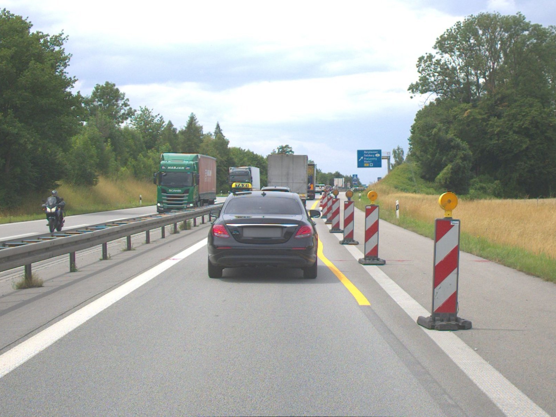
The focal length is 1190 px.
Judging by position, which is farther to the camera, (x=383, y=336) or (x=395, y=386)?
(x=383, y=336)

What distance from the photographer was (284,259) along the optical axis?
18.3 metres

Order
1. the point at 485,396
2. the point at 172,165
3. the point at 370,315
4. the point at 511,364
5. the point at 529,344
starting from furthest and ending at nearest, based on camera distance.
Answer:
the point at 172,165 > the point at 370,315 > the point at 529,344 > the point at 511,364 > the point at 485,396

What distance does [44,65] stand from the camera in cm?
7731

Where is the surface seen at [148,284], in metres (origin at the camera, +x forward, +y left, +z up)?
(18.49, 2.01, -1.18)

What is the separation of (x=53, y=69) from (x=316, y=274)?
2434 inches

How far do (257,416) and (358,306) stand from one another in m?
7.57

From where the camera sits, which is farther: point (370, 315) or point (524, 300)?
point (524, 300)

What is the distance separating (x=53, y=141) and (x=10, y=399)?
72.2m

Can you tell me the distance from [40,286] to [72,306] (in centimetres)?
437

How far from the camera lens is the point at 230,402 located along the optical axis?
8.48m

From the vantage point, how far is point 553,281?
777 inches

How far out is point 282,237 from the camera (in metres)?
18.5

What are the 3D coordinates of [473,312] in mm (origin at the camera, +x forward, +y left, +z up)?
(14831, -2444, -1292)

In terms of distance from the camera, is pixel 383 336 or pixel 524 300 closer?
pixel 383 336

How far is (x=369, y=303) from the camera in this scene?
15843mm

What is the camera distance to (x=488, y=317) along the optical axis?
564 inches

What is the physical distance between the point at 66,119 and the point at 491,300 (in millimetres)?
66039

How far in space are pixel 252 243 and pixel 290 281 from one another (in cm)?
139

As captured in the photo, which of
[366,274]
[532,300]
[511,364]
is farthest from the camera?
[366,274]

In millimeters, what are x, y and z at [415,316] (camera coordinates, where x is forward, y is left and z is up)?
(13513, -1557, -1217)

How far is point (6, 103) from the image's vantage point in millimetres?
77120

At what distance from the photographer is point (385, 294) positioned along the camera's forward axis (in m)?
17.2
